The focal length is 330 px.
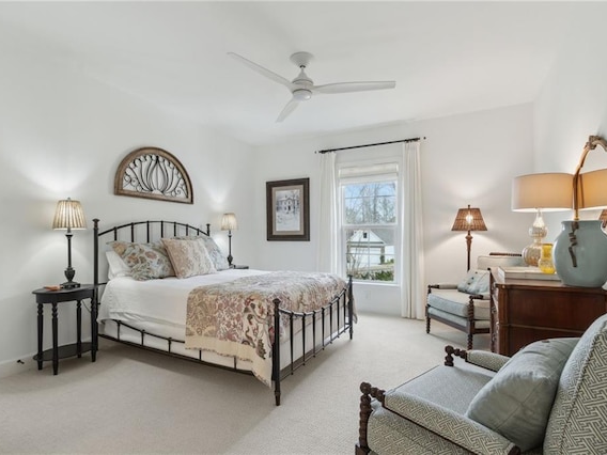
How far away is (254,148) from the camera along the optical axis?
6064 millimetres

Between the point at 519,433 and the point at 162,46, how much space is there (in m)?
3.38

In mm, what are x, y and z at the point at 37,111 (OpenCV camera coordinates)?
(-2471, -1079, 3081)

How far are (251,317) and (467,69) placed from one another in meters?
3.11

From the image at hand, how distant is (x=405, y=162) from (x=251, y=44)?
2.81m

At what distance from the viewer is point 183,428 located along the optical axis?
6.87 feet

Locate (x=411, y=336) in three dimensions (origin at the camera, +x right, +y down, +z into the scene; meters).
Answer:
(1.27, 1.28, 3.89)

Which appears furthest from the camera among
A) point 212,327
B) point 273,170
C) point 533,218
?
point 273,170

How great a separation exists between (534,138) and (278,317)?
12.5 feet

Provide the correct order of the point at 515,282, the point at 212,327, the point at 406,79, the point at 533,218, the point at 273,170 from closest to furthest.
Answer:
1. the point at 515,282
2. the point at 212,327
3. the point at 406,79
4. the point at 533,218
5. the point at 273,170

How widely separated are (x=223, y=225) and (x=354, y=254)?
210 cm

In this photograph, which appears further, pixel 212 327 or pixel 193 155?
pixel 193 155

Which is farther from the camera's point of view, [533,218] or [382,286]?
[382,286]

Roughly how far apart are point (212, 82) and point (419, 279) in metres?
3.61

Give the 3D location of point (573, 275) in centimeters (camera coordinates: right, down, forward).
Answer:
(147, 26, 181)

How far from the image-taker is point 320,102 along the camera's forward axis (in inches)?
160

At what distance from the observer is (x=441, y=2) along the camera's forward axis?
2.31m

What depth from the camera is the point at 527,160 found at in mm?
4145

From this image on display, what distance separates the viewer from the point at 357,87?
9.16 ft

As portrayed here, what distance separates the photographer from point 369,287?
5.12m

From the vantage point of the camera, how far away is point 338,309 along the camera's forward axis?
142 inches

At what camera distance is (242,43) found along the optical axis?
2772mm

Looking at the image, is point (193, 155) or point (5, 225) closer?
point (5, 225)
